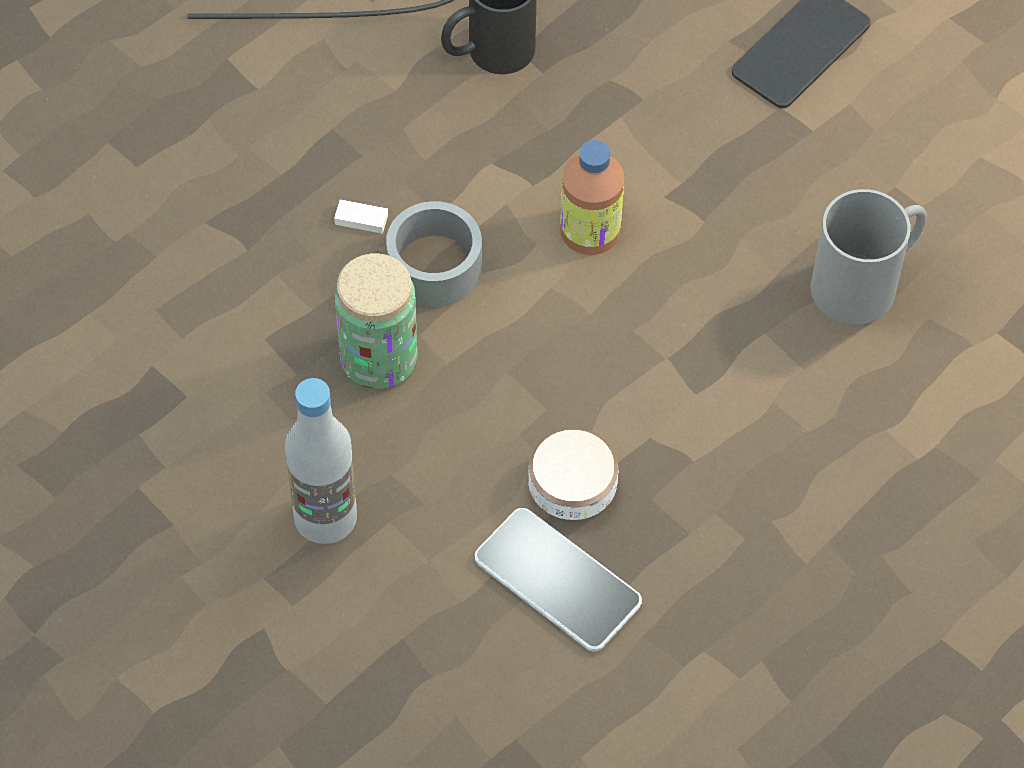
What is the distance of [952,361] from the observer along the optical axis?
2.698 metres

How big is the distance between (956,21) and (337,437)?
88.6 centimetres

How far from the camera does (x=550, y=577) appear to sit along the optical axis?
2564 millimetres

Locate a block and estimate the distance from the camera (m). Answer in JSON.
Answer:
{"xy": [361, 216], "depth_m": 2.764}

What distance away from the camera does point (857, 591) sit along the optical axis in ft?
8.429

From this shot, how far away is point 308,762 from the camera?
97.51 inches

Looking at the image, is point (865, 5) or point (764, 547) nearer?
point (764, 547)

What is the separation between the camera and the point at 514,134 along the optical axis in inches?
111.48

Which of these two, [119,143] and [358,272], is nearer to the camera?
[358,272]

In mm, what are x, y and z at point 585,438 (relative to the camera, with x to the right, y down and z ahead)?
(70, 52, 2609)

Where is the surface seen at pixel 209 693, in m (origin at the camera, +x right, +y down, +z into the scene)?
(-0.277, 0.283, 2.510)

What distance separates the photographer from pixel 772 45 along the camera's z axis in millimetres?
2883

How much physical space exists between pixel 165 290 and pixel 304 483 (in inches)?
13.37

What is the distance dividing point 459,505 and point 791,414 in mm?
337

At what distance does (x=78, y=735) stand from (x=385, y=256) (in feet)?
1.730

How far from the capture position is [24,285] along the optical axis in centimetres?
273.2

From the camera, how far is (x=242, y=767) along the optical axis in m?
2.474

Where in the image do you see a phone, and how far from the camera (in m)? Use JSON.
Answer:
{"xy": [800, 49], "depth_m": 2.880}
